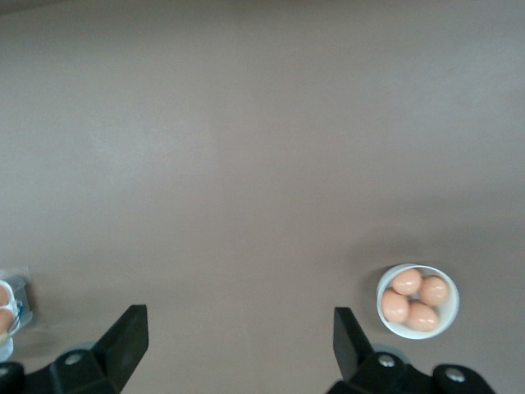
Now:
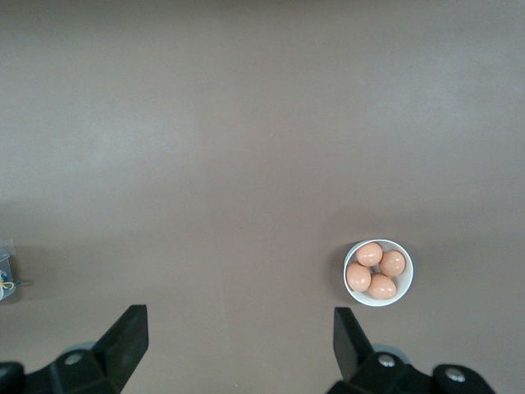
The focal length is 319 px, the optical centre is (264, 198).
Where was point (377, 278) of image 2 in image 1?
[416, 307]
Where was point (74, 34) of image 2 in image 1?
[81, 51]
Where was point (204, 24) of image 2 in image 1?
[218, 32]
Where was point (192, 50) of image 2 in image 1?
[206, 62]
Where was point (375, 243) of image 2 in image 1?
[414, 269]
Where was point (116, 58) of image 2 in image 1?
[125, 74]
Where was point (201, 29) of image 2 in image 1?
[215, 39]
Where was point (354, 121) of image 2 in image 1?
[387, 133]
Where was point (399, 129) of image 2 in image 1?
[439, 140]
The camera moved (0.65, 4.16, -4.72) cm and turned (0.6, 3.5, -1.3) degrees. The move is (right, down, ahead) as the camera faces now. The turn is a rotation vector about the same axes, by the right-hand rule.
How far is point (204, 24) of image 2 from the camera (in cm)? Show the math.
Same point in image 1: (218, 32)
Lens distortion: small
Corrected for the turn = (218, 32) rotated by (-0.6, -3.5, 1.3) degrees = (202, 33)
Parallax in y = 33 - 24 = 9 px, too small to triangulate
Estimated depth: about 53.7 cm
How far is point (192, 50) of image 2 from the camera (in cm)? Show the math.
Same point in image 1: (206, 62)
Lens distortion: small
Corrected for the turn = (206, 62) rotated by (-0.6, -3.5, 1.3) degrees = (189, 63)
Parallax in y = 63 - 50 = 13 px
Pixels from centre = 63 - 198 = -135 px
Depth = (focal length * move down - pixels from centre * move ahead) / parallax = (319 * 4.16 - (-135) * (-4.72)) / 13 = (1327.04 - 637.2) / 13 = 689.84 / 13 = 53.1 cm
